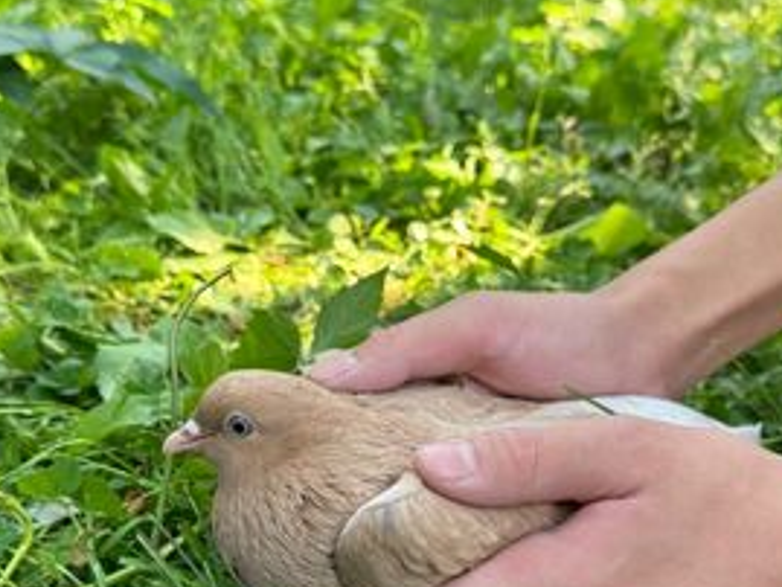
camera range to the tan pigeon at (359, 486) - 93 centimetres
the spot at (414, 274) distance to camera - 133 centimetres
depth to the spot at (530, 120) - 158 centimetres
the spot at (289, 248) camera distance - 138 centimetres
